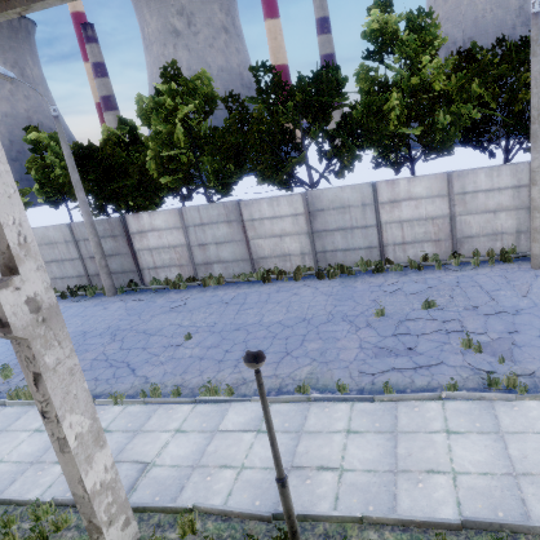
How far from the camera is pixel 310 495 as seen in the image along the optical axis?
7.40m

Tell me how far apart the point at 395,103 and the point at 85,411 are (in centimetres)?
1647

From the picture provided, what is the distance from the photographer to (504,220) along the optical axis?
51.4 feet

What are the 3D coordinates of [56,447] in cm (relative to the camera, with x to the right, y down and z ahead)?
(-299, 251, 639)

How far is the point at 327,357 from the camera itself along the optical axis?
38.2ft

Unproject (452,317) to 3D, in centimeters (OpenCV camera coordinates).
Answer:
(563, 144, 1217)

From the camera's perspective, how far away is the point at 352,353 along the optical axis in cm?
1154

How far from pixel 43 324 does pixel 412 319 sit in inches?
395

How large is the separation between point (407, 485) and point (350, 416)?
7.02ft

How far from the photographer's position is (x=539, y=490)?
6357 mm

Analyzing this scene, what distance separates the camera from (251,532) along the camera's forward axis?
701cm

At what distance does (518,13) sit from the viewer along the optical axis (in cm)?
6294

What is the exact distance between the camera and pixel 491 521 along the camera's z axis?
5.96m

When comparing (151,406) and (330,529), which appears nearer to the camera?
(330,529)

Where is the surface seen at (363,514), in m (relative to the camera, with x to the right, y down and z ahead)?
(1.52, 3.89, 6.62)

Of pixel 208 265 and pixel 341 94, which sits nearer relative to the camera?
pixel 341 94

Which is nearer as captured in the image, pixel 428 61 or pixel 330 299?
pixel 330 299

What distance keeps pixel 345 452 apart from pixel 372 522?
5.30 ft

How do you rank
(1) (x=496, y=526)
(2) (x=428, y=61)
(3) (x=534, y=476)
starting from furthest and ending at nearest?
(2) (x=428, y=61)
(3) (x=534, y=476)
(1) (x=496, y=526)

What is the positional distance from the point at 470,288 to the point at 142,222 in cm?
1506

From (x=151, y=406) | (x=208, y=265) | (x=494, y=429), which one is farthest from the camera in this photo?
(x=208, y=265)

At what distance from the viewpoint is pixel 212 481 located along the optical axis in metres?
8.29

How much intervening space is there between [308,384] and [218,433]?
2315 millimetres
